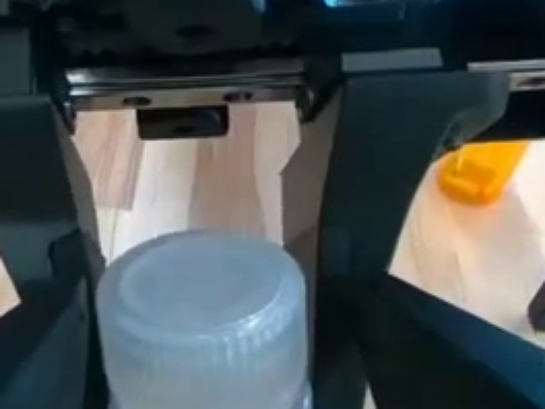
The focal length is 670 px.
What's the z-distance of the point at (302,13) from the camera?

About 12 cm

Tell me the distance between the camera and the point at (325,209).

About 12 cm

Which one is deeper in the image, the point at (376,180) or the point at (496,186)?

The point at (496,186)

At what distance from the camera does the point at (436,11) appear?

About 13 cm

What depth does the camera see the point at (157,290) at?

About 10 cm

What's the distance from my viewpoint to the point at (182,358)?

About 10 cm

